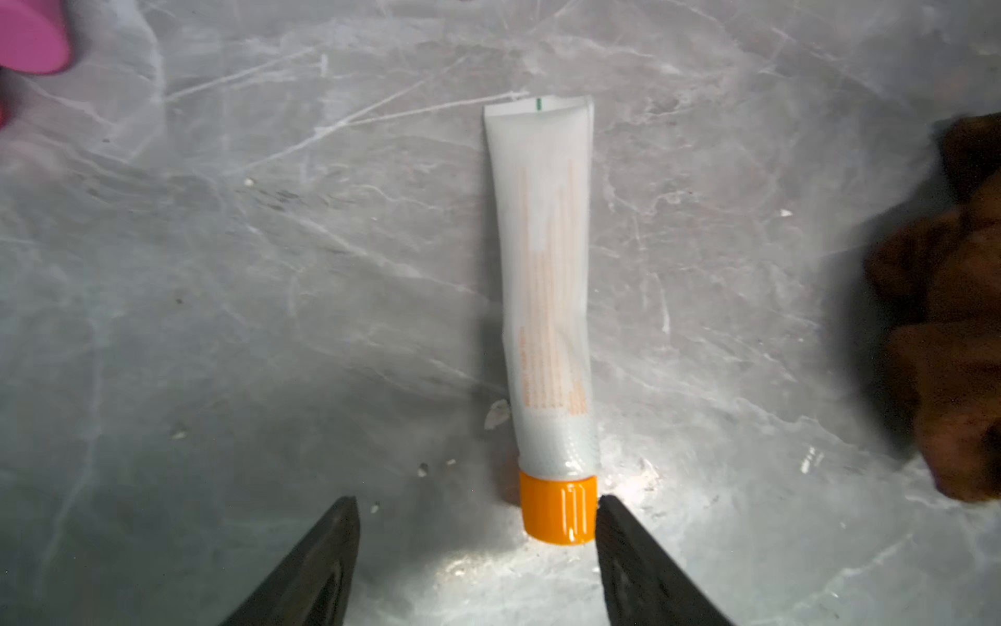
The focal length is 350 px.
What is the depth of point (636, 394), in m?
0.155
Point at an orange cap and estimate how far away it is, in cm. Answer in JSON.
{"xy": [558, 505], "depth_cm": 12.0}
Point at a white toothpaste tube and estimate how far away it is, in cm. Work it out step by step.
Pixel: (533, 175)
Edge pixels: (538, 97), (545, 541)
Size in the image = sqrt((545 - 538)^2 + (541 - 97)^2) = 444 px
True size ≈ 17.8 cm
Depth = focal length * true size / size in the image = 350 * 17.8 / 444 = 14.0 cm
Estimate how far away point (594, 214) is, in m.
0.165
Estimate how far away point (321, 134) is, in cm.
15.3
